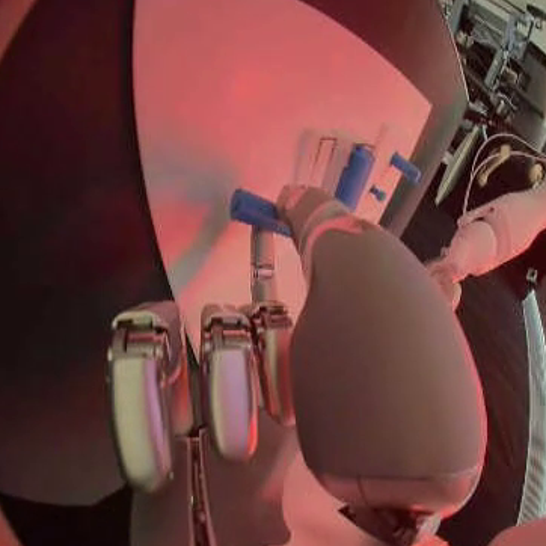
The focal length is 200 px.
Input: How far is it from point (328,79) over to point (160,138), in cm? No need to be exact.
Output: The distance is about 11 centimetres.
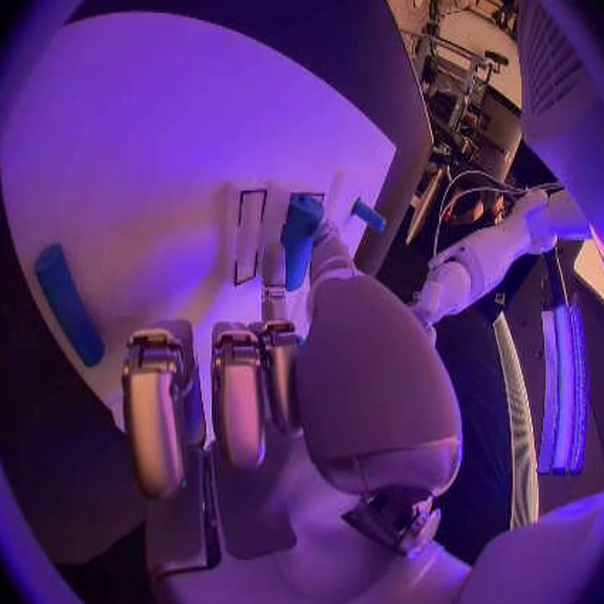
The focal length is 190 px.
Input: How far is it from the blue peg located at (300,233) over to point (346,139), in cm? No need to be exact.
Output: The distance is about 10 centimetres.
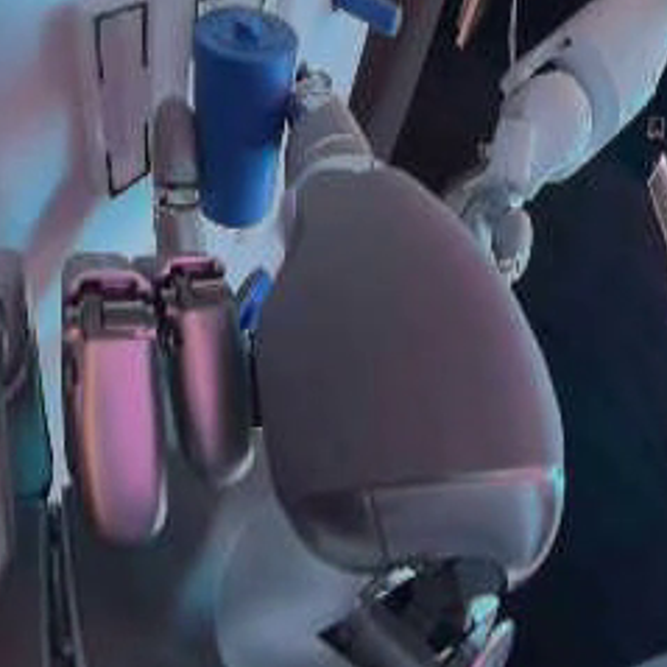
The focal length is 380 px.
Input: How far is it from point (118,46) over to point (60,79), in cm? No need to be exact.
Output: The distance is about 2 centimetres.
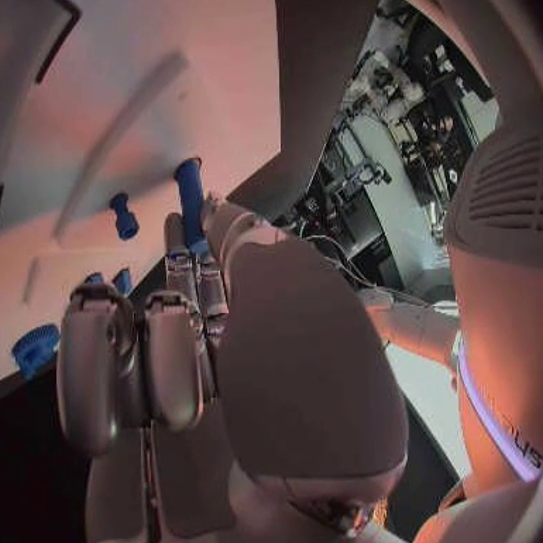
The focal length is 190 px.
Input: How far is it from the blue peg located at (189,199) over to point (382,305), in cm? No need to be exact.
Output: The distance is about 49 centimetres.
